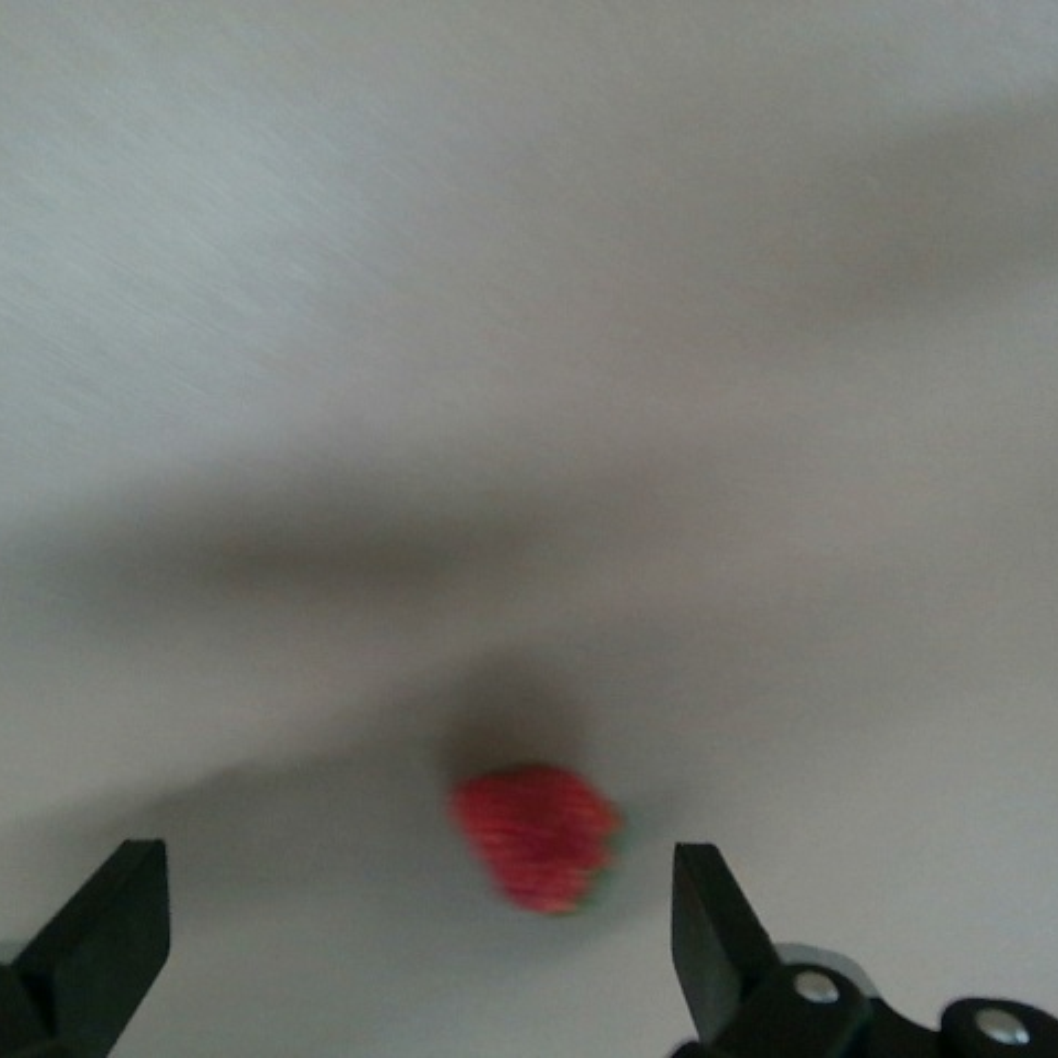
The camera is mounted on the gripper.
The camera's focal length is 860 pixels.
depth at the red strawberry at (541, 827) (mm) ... 188
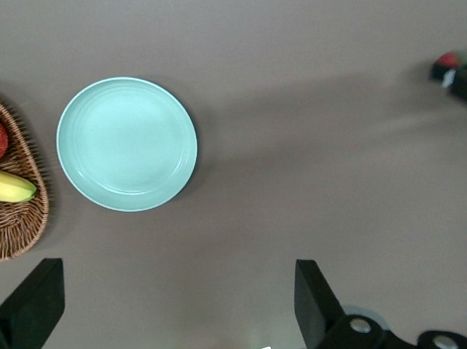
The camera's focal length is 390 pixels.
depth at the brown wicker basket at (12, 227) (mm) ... 600
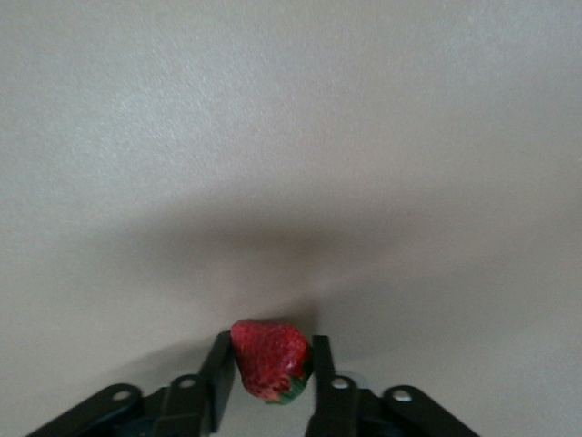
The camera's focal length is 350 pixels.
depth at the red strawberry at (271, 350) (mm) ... 134
